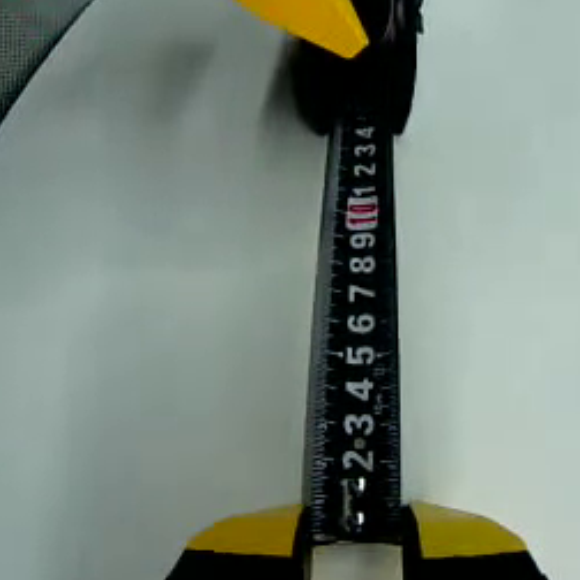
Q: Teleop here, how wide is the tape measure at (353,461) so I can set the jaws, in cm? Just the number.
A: 2.3
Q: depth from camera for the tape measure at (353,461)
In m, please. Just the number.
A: 0.121
